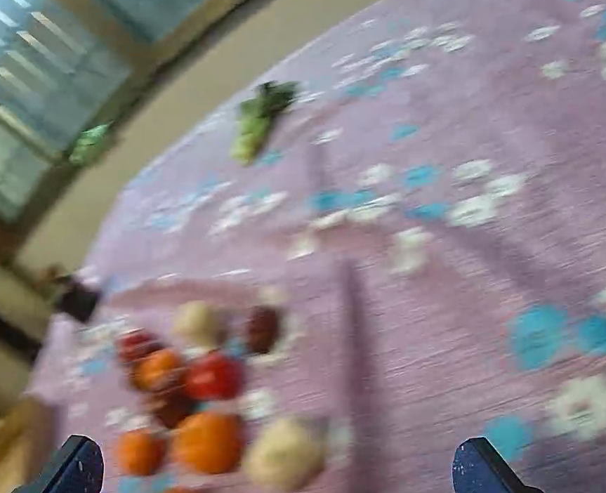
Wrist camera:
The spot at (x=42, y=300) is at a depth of 1.995 metres.
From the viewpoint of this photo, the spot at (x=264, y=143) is 0.486 metres away.
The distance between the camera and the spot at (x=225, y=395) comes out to 0.243 metres.
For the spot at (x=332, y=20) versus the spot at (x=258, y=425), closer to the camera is the spot at (x=258, y=425).
